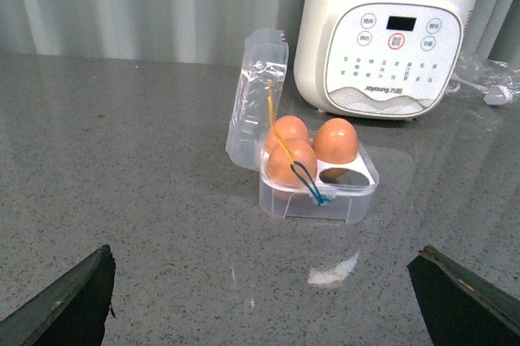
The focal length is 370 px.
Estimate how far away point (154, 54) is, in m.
0.734
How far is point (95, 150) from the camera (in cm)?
40.7
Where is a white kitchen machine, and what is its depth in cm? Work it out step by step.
Pixel: (386, 21)
Opposite edges: (303, 17), (460, 44)
Size in pixels = sqrt((460 - 303)^2 + (44 - 17)^2) = 159 px
True size: about 19.4 cm
Distance from the camera = focal length * true size / size in pixels = 370 * 19.4 / 159 = 45.1 cm
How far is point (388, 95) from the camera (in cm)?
45.8
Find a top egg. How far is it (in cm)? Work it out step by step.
Pixel: (336, 140)
Opposite edges: (313, 141), (357, 141)
Size in pixels = 357 - 313 = 44 px
True size: about 4.0 cm
Distance from the camera = focal length * true size / size in pixels = 370 * 4.0 / 44 = 33.6 cm
